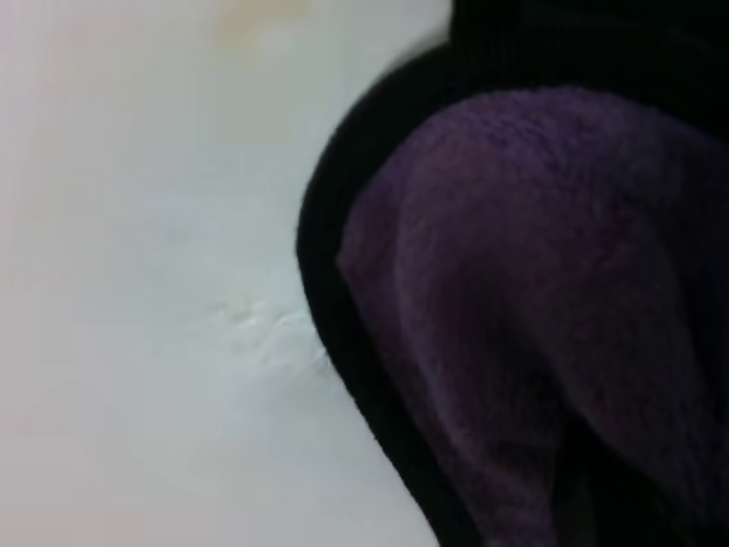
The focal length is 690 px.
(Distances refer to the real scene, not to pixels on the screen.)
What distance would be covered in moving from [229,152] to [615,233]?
0.063 meters

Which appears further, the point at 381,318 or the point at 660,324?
the point at 381,318

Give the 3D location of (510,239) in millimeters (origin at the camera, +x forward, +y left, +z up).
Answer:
(108, -24, 6)

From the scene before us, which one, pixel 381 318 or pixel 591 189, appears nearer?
pixel 591 189

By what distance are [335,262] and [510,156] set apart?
3.6cm

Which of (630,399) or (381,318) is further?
(381,318)

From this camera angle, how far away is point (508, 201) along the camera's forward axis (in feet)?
0.354

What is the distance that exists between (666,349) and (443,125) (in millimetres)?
48

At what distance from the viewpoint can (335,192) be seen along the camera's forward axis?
0.120 metres

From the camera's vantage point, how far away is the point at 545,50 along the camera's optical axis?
0.349ft

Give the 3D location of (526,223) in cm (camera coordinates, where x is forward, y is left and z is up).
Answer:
(10.7, -2.6, 0.9)

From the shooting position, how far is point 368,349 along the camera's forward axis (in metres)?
0.129

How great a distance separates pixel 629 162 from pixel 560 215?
1.2 centimetres

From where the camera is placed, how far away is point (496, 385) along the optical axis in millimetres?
115

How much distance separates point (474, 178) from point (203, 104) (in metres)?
0.046

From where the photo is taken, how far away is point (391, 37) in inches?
4.25

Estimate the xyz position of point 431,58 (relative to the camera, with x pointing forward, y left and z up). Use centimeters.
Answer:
(10.9, -1.1, 3.5)

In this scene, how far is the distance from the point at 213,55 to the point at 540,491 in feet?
0.301

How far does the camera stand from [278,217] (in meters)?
0.121

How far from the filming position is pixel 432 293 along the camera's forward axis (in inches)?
4.57

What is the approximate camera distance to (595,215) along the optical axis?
10.4 cm
